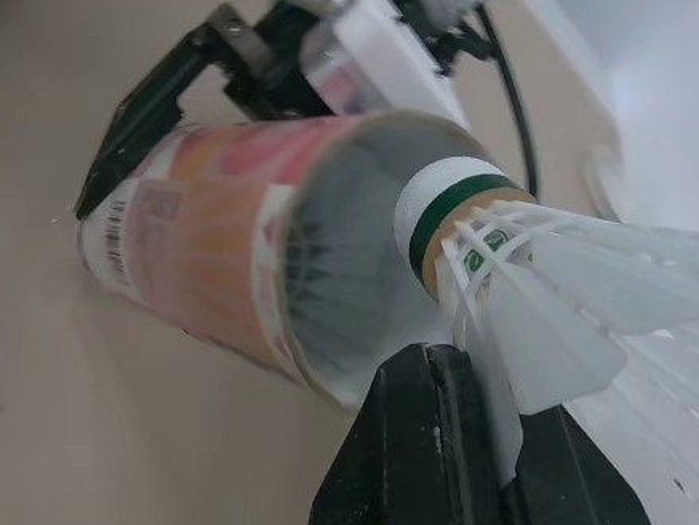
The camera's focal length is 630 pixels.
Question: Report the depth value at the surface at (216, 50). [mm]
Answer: The surface at (216, 50) lies at roughly 209 mm from the camera.

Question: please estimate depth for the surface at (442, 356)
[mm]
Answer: The camera's distance to the surface at (442, 356) comes out to 76 mm.

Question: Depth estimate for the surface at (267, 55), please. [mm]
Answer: The image puts the surface at (267, 55) at a depth of 210 mm.

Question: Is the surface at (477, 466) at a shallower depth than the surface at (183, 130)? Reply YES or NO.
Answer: YES

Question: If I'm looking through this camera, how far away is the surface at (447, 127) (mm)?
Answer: The camera is separated from the surface at (447, 127) by 128 mm.

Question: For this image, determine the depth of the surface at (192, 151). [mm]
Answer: The z-distance from the camera to the surface at (192, 151) is 179 mm.

